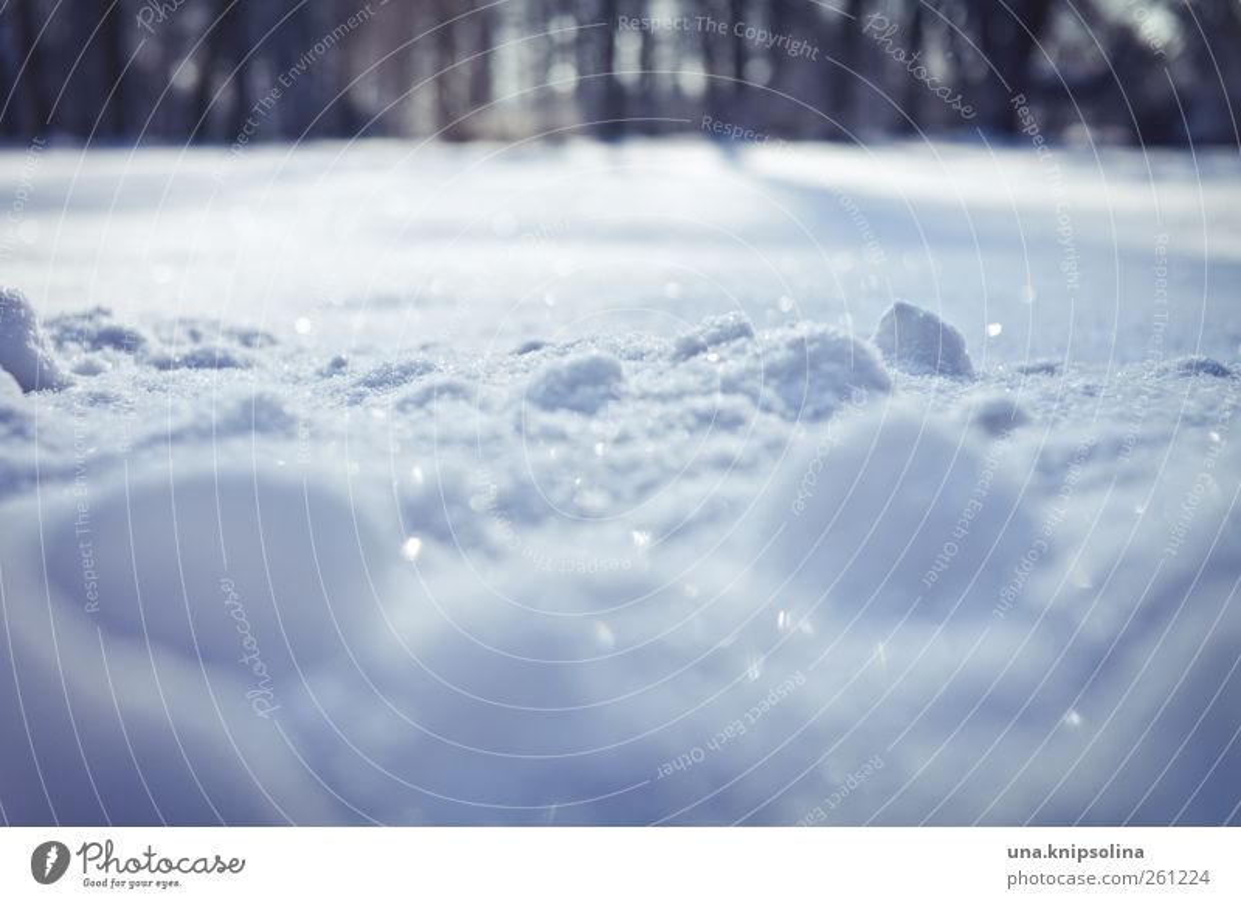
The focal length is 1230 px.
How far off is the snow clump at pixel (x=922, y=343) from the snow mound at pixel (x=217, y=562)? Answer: 12.4 in
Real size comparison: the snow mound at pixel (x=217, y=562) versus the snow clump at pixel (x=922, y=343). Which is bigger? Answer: The snow mound
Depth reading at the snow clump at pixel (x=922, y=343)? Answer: 21.7 in
